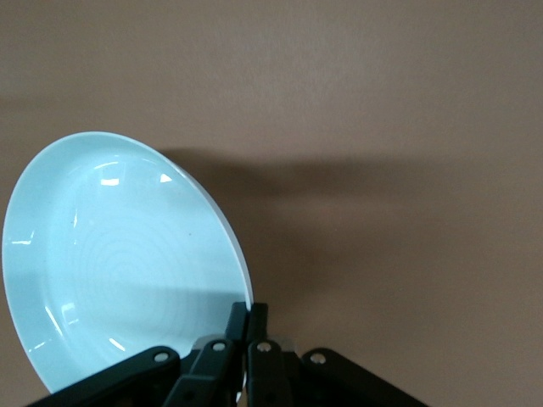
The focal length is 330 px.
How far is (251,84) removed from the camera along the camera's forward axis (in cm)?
24.4

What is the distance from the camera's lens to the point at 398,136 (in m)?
0.244

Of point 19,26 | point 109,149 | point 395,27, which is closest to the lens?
point 109,149

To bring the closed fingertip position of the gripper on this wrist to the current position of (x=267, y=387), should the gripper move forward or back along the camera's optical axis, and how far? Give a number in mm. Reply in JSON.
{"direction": "back", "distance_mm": 73}

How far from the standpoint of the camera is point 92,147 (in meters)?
0.156

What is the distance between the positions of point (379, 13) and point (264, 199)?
0.514 feet

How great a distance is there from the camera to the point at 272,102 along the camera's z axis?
246 millimetres

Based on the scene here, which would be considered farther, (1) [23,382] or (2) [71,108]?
(1) [23,382]

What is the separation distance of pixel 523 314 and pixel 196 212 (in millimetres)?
284

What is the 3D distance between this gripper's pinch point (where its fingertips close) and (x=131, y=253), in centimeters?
7.4

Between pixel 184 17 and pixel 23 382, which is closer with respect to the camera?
pixel 184 17

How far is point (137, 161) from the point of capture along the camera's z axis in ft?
0.532

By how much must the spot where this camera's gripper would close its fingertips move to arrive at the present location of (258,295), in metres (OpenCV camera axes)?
(-0.003, 0.020, 0.123)

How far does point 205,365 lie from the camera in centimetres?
10.9

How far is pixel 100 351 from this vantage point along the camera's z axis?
0.187 metres

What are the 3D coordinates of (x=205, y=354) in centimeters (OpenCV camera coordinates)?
(-2.4, 5.2, 11.4)

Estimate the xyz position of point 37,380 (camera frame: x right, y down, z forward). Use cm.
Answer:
(-24.1, 17.9, 33.2)

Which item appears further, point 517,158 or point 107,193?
point 517,158

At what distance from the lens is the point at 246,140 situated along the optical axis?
0.836ft

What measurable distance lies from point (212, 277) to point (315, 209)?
0.398 ft

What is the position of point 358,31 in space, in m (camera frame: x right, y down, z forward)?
(0.060, -0.122, 0.229)

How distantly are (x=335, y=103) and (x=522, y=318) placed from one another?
0.777 ft

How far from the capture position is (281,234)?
271 mm

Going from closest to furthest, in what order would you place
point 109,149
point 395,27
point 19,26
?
point 109,149 < point 395,27 < point 19,26

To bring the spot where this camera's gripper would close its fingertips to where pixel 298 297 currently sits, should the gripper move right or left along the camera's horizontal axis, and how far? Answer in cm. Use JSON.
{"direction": "right", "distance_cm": 3.2}

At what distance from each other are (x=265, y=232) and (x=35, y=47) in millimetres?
229

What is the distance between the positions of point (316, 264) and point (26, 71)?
278 millimetres
